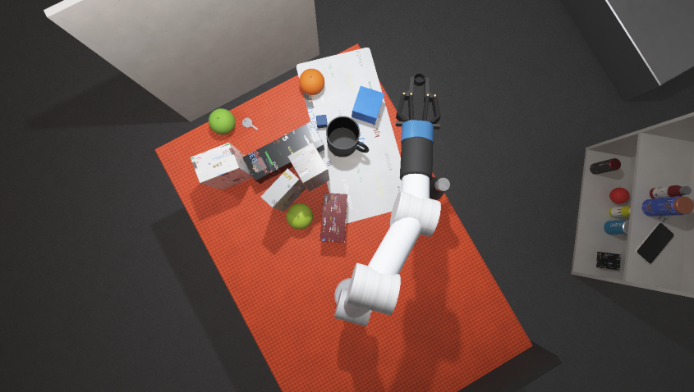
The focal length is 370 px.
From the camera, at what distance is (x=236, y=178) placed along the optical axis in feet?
3.252

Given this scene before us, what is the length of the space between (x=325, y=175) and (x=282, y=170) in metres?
0.157

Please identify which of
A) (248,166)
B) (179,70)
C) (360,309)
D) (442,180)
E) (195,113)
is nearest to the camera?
(360,309)

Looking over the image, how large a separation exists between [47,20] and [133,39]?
111.2 cm

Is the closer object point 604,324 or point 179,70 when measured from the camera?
point 179,70

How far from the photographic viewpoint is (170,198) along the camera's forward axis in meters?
1.704

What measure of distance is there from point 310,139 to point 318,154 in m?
0.150

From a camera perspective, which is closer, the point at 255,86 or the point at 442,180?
the point at 442,180

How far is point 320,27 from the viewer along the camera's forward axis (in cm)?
179.5

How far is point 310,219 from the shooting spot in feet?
3.303

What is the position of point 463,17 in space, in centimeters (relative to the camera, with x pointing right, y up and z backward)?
(56.8, 87.1, -181.8)

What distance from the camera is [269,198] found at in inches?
33.99

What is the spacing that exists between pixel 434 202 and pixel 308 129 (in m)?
0.463

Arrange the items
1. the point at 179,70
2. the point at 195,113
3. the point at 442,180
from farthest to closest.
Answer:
the point at 195,113 → the point at 179,70 → the point at 442,180

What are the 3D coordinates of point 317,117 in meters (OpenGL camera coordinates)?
(-0.084, 0.221, -1.052)

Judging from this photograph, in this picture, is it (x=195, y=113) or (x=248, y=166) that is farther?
(x=195, y=113)

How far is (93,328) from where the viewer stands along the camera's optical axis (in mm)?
1645

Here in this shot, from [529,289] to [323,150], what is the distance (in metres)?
1.240

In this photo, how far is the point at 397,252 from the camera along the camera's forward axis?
0.636 meters

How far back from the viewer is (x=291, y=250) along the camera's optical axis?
104.7 cm

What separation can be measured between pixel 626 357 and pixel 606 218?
24.90 inches

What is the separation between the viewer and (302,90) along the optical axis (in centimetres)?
105.5

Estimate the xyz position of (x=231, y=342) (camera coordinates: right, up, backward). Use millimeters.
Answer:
(-514, -650, -1655)
